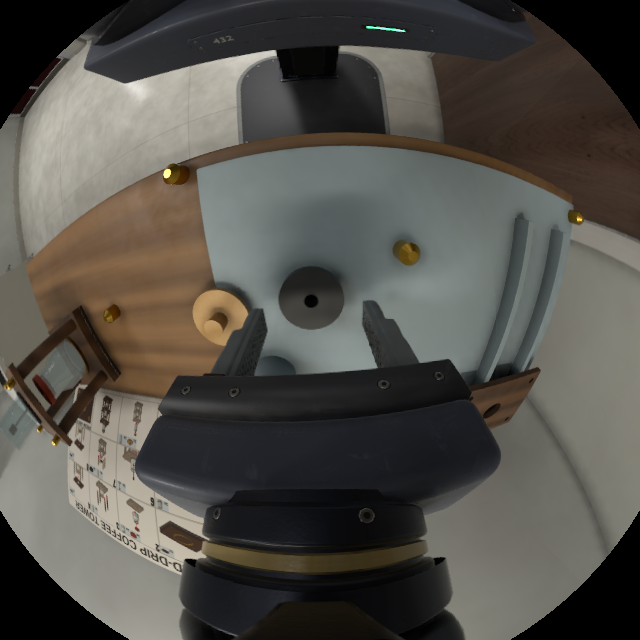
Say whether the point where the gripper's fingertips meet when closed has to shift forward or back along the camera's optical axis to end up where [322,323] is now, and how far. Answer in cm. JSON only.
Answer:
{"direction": "forward", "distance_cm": 2.8}

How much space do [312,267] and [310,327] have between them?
52mm

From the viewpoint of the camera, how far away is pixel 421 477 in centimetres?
4.0

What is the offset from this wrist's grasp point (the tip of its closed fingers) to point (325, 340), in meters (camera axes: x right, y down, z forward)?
(0.010, 0.023, 0.057)

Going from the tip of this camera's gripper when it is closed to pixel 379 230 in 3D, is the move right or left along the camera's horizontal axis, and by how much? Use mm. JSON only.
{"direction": "right", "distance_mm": 53}

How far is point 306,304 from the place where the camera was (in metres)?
0.19

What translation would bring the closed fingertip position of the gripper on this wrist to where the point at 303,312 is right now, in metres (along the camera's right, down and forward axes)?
(-0.009, -0.003, 0.023)

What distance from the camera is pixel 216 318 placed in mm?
179

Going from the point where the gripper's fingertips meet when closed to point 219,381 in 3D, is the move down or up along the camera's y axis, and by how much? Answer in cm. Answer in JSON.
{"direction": "down", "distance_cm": 2.5}

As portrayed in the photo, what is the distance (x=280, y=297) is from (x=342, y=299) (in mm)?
50

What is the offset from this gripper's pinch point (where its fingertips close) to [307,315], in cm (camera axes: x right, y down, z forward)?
(-0.6, -0.1, 2.4)

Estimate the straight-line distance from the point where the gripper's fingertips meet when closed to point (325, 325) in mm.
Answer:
32

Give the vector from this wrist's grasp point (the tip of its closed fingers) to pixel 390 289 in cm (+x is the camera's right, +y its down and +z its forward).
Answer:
(6.9, -2.5, 3.2)

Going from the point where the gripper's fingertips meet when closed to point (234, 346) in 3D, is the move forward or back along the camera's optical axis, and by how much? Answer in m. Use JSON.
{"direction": "back", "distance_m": 0.047}

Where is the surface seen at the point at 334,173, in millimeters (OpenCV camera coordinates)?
(11, -113, 147)

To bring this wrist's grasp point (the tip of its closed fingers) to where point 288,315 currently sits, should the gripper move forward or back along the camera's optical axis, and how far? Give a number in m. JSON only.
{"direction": "forward", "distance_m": 0.024}

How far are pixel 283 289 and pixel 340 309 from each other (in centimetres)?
5.0

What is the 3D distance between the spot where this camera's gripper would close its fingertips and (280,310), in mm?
52

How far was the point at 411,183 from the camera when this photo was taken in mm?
149

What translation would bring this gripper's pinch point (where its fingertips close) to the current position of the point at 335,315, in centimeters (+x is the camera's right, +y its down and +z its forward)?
(1.8, -0.1, 2.5)
